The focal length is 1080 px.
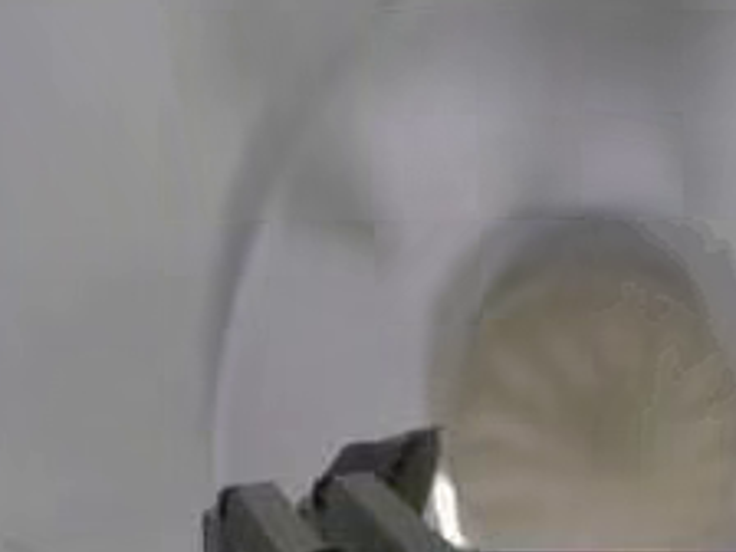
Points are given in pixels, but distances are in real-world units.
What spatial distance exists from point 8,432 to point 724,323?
7.57 inches

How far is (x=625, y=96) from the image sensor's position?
0.920 ft

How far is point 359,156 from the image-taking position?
277 millimetres

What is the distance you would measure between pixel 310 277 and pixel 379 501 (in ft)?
0.37

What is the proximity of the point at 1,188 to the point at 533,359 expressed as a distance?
0.15m

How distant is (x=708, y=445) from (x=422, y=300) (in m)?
0.08

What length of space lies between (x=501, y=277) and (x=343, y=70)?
68 mm

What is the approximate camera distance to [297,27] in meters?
0.30

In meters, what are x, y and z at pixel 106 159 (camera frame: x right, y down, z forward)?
(-0.067, -0.031, 0.304)

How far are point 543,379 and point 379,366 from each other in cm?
4.9

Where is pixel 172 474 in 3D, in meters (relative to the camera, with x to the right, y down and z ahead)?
(-0.049, 0.052, 0.307)

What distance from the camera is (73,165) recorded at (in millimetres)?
305

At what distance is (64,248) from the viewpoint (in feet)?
1.00

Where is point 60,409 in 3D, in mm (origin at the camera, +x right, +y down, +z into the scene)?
(-78, 34, 309)

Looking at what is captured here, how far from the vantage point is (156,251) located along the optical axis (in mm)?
304

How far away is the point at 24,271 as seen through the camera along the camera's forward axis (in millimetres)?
307

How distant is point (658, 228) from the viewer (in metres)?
0.28

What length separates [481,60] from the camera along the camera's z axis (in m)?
0.27
